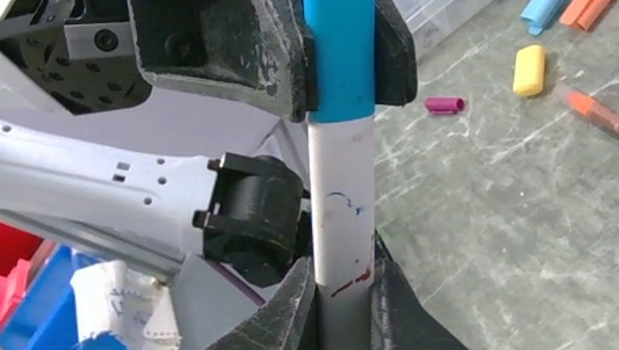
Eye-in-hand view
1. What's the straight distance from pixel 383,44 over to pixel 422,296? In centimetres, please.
37.2 centimetres.
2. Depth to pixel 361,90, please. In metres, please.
0.106 metres.
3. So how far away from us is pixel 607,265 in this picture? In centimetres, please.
34.1 centimetres.
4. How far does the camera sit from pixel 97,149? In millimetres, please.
454 millimetres.
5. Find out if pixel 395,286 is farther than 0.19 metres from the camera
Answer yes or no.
No.
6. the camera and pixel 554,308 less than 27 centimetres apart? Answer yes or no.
No.
